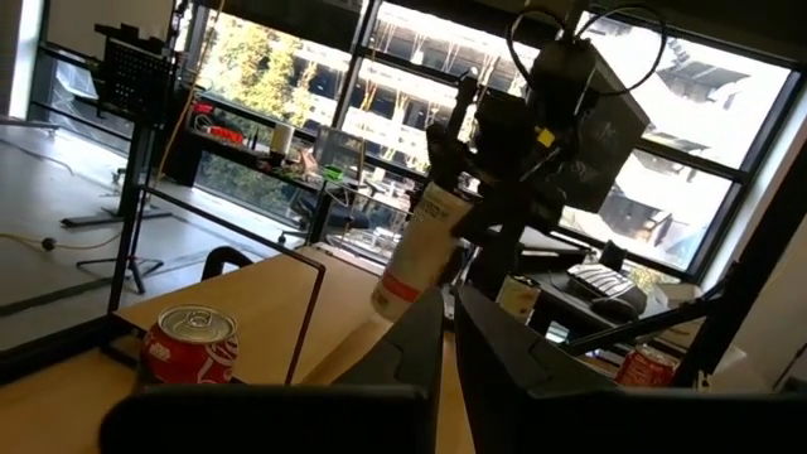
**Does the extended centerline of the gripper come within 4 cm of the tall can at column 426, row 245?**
No

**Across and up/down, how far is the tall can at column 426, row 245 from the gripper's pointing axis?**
Right: 0.9 cm, down: 9.9 cm

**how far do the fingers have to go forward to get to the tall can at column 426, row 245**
~28.9 cm

